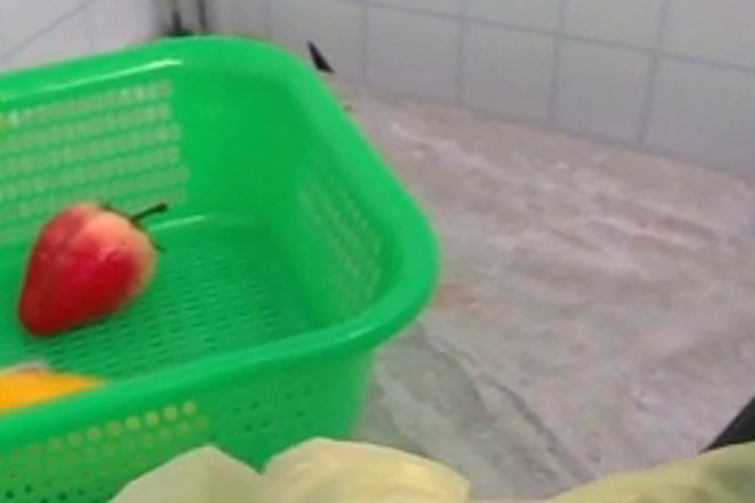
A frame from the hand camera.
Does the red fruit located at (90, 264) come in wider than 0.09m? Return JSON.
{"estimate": false}

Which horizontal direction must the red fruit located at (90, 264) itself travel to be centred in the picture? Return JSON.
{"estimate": "right"}

